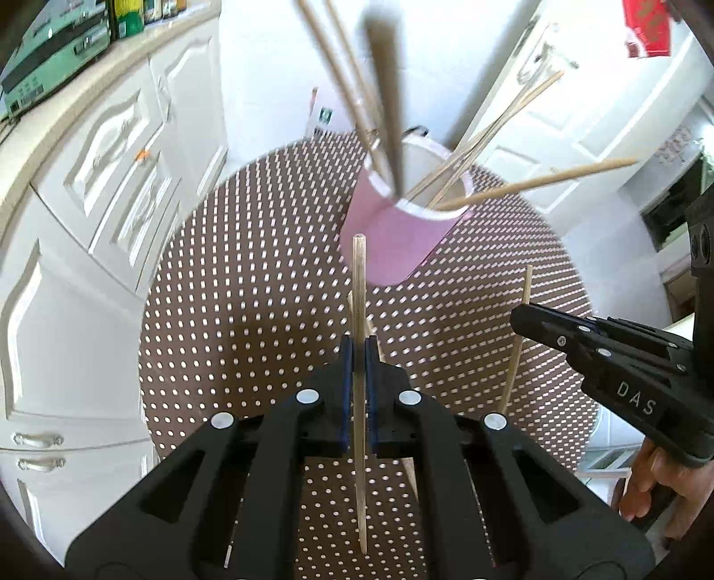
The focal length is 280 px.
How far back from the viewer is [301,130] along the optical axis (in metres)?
1.013

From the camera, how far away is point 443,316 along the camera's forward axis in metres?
0.252

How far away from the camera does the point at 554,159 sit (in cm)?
81.9

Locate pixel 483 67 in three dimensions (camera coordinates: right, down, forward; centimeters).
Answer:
(44.4, -74.6, 69.6)

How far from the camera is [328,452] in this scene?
0.065 m

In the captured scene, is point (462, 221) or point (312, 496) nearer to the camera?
point (312, 496)

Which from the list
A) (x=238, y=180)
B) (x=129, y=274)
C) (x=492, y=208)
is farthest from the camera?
(x=129, y=274)

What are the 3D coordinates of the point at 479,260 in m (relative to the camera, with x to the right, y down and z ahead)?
(0.137, -0.018, 0.292)

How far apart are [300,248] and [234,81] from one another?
0.959m

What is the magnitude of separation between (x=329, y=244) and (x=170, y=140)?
2.265 feet

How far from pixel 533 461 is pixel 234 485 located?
2.96 inches

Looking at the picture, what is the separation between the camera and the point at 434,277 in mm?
267

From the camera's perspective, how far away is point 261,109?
90.2 centimetres

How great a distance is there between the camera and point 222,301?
21.1 centimetres

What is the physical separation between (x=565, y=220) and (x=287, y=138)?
150.3 cm

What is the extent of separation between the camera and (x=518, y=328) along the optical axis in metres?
0.139

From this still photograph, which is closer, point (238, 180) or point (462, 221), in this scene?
point (238, 180)

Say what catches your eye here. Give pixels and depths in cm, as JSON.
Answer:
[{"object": "wooden chopstick", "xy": [359, 285], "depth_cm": 13.2}, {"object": "pink cup", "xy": [396, 241], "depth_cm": 19.0}, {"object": "round brown dotted table", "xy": [250, 312], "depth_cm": 21.3}]
